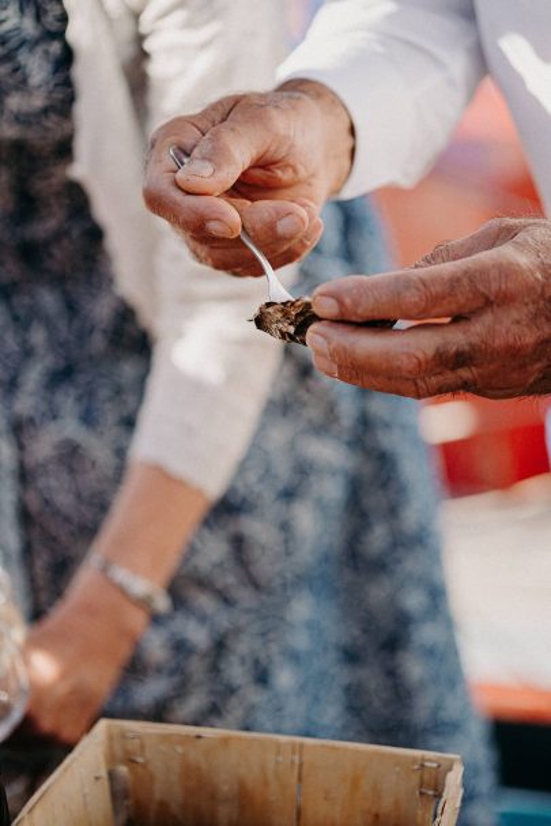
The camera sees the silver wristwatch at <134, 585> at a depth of 87 cm.
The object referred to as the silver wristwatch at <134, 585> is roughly 6 cm long.
